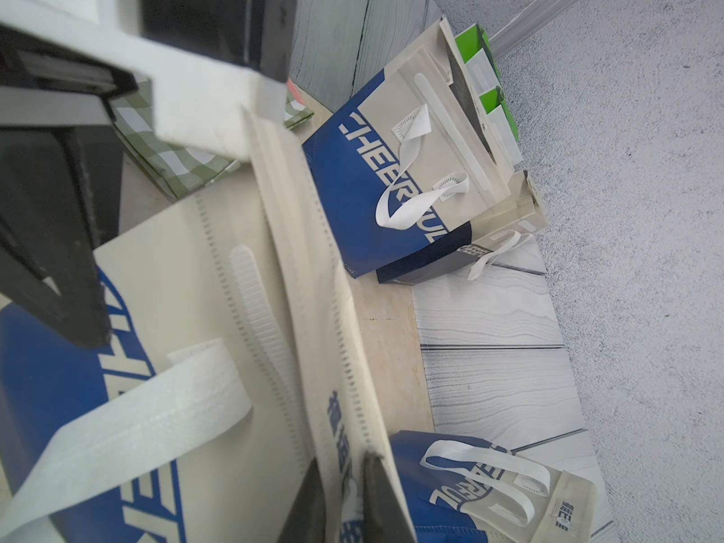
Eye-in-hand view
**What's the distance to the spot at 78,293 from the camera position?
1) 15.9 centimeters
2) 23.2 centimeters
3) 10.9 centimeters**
3

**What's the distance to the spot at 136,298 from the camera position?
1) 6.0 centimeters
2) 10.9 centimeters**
2

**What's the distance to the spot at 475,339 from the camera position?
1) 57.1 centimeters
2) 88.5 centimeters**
1

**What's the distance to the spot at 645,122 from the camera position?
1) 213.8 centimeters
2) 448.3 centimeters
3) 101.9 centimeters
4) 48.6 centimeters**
4

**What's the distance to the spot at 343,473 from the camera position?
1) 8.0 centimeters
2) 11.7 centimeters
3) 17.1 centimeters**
1

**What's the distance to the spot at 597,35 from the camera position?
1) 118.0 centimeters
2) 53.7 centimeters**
2

